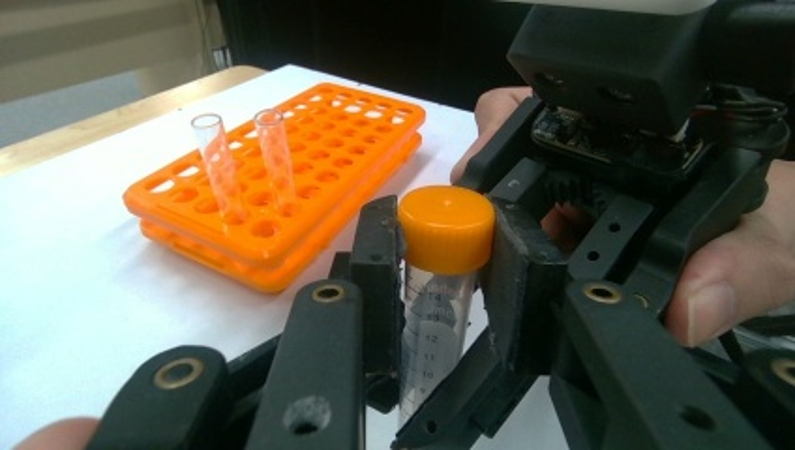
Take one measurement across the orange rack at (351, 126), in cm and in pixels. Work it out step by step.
True size ≈ 23.3 cm
Edge pixels: (179, 251), (423, 120)
Size in the image = sqrt((423 - 179)^2 + (251 - 120)^2) = 277 px
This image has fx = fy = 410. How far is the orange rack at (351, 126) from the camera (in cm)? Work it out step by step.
Distance = focal length * true size / size in the image = 410 * 23.3 / 277 = 34.5 cm
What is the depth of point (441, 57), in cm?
112.7
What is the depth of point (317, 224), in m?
0.266
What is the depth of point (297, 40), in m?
1.402
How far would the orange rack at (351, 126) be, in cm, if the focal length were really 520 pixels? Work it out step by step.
Distance = focal length * true size / size in the image = 520 * 23.3 / 277 = 43.7 cm
